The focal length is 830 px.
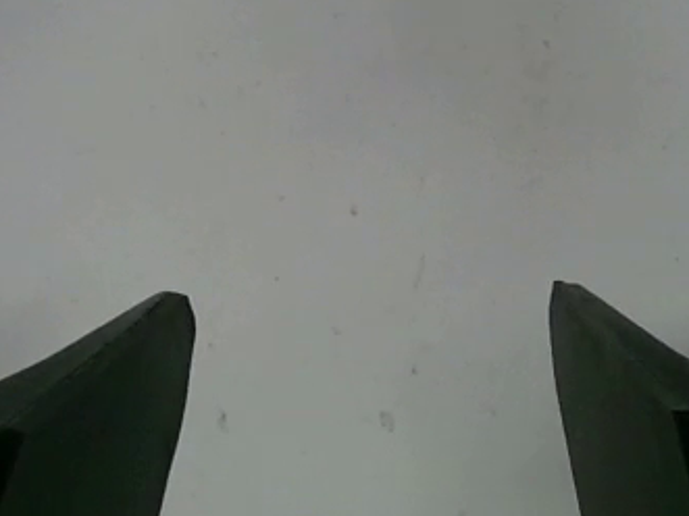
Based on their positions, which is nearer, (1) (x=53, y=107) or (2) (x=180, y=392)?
(2) (x=180, y=392)

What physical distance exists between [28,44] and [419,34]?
0.213m

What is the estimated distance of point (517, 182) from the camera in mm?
267

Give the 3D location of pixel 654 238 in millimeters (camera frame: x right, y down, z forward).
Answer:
(95, -6, 246)

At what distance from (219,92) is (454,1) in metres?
0.111

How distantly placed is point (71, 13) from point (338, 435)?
0.220m

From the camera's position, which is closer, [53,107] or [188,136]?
[188,136]

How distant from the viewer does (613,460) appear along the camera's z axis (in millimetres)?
110

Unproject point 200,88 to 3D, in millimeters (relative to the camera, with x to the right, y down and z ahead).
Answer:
(-58, -69, 336)

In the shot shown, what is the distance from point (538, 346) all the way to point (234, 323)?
0.138 m

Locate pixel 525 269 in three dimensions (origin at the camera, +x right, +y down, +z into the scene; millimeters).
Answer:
(61, 4, 273)

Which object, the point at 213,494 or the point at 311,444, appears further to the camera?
the point at 213,494

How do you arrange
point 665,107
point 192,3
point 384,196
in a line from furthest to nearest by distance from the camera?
1. point 192,3
2. point 384,196
3. point 665,107

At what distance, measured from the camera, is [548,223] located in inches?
10.40

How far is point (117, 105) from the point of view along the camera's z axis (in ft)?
1.202

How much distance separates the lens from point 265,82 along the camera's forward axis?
31.6 centimetres

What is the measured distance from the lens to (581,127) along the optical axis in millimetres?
250

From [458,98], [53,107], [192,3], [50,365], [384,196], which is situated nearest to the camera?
[50,365]

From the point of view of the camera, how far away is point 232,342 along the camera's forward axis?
1.188 feet

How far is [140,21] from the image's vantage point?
13.64 inches

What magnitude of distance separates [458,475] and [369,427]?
0.133 feet

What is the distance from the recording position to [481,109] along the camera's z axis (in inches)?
10.53

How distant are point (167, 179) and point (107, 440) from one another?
0.848 ft
